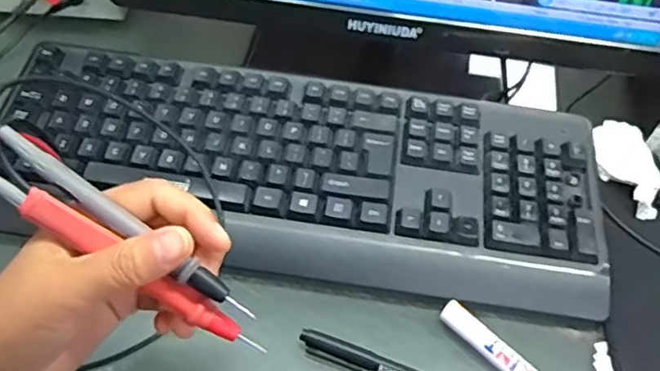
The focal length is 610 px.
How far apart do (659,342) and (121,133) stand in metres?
0.39

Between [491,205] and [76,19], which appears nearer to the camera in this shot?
[491,205]

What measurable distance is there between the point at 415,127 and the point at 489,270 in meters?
0.12

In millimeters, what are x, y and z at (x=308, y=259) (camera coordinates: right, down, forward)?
(-14, 49, 408)

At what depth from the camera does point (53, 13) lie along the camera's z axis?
52.2 centimetres

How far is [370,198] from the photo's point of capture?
0.42m

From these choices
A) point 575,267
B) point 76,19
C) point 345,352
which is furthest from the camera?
point 76,19

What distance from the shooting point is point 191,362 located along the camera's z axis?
37.5 cm

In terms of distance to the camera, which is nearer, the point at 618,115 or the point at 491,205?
the point at 491,205

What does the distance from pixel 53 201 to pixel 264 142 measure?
181mm

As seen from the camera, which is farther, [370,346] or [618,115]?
[618,115]

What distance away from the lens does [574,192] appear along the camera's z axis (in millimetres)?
439

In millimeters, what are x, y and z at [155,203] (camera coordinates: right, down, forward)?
(-80, 8, 282)

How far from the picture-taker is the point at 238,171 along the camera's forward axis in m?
0.42

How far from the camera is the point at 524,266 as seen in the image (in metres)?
0.41

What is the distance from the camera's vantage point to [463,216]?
417mm

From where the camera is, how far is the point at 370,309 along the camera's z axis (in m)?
0.40

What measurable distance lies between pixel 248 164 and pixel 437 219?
0.442 feet

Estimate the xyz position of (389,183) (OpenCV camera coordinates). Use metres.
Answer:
(0.041, -0.001, 0.425)

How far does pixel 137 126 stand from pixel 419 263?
221mm

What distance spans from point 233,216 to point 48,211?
146 millimetres

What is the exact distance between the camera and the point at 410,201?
42.0 centimetres

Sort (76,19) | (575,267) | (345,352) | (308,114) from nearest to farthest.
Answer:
(345,352) → (575,267) → (308,114) → (76,19)
